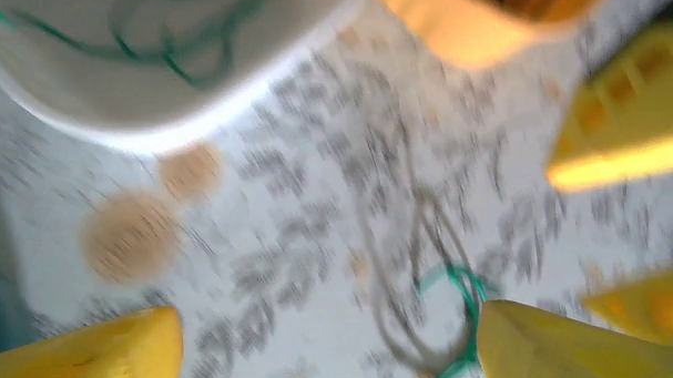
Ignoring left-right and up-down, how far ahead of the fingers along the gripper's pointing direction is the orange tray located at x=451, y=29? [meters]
Approx. 0.171 m
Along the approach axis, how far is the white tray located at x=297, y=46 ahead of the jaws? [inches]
Approx. 4.2 in
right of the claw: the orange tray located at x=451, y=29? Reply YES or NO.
YES
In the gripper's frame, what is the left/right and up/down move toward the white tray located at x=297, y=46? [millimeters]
Left: 12 mm and up: 41 mm
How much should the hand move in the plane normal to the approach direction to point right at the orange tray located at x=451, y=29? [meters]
Right: 0.067 m and up: 0.038 m
